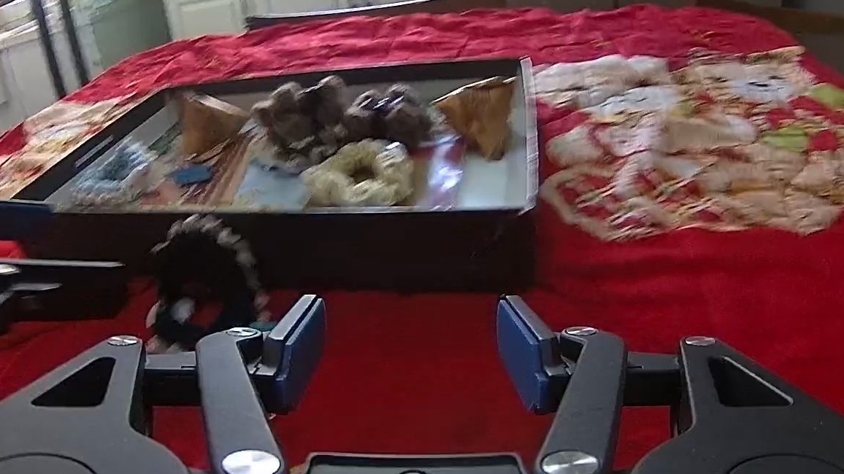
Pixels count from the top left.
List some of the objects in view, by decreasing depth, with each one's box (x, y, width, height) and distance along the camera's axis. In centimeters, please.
- cream scrunchie: [302, 140, 111, 66]; 32.0 cm
- black hair scrunchie: [150, 215, 117, 135]; 23.4 cm
- black shallow box: [16, 58, 522, 234]; 21.5 cm

